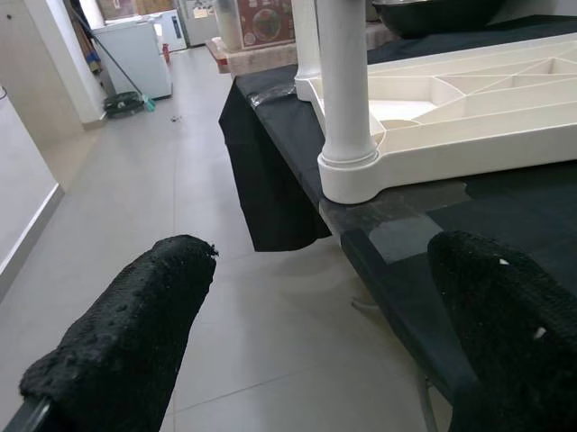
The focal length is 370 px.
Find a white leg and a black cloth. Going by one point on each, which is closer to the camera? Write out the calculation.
White leg: pixel (349, 146), depth ≈ 27.3 cm
Black cloth: pixel (109, 377), depth ≈ 5.9 cm
Comparison: 5.9 < 27.3
Answer: black cloth
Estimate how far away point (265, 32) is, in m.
1.087
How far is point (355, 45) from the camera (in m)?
0.236
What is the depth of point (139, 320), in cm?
6.6
